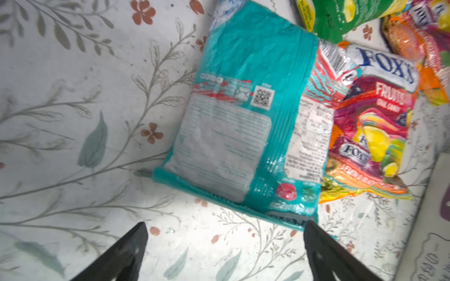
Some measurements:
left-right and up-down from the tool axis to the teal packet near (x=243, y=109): 1.3 centimetres to the right, 6.0 centimetres up
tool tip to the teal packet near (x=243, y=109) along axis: 3.6 centimetres
